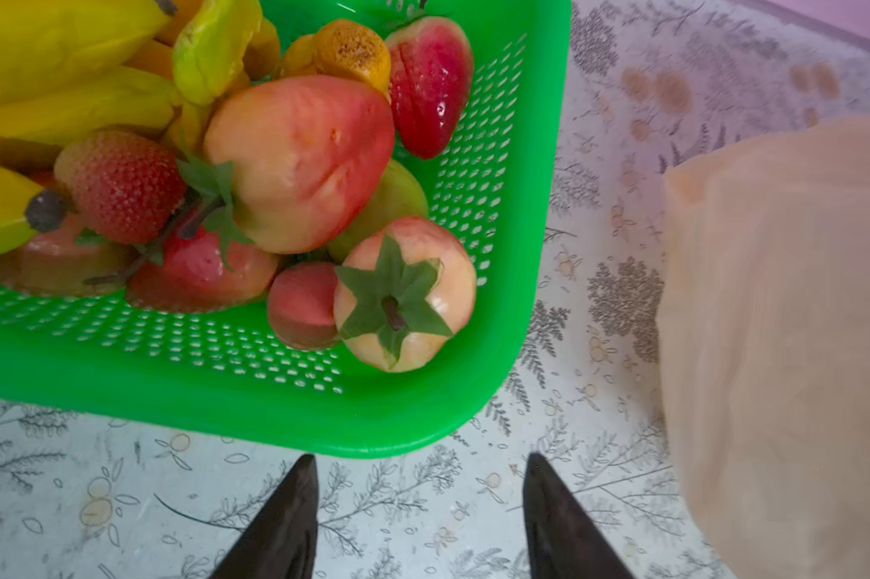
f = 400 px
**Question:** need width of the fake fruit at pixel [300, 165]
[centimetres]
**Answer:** Roughly 6.6 cm

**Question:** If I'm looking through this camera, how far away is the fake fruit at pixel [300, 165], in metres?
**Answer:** Roughly 0.134 m

